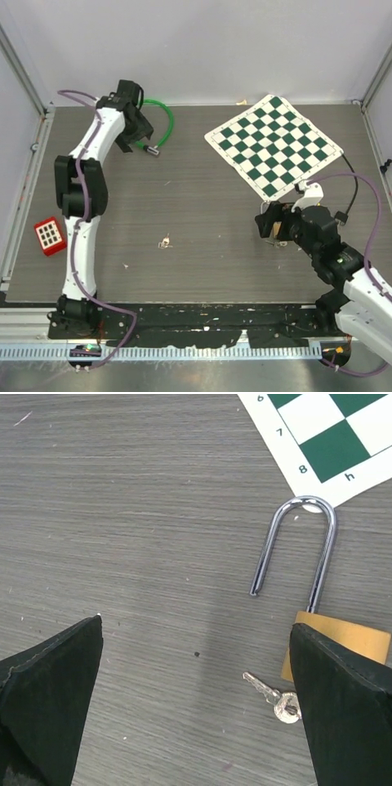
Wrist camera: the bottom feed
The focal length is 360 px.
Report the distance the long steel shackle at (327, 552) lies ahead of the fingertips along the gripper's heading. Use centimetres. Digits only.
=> 8.9
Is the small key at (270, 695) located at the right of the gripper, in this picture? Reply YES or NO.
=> YES
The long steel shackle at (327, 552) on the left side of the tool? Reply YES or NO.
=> NO
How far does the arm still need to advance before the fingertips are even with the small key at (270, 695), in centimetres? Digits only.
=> 1.4
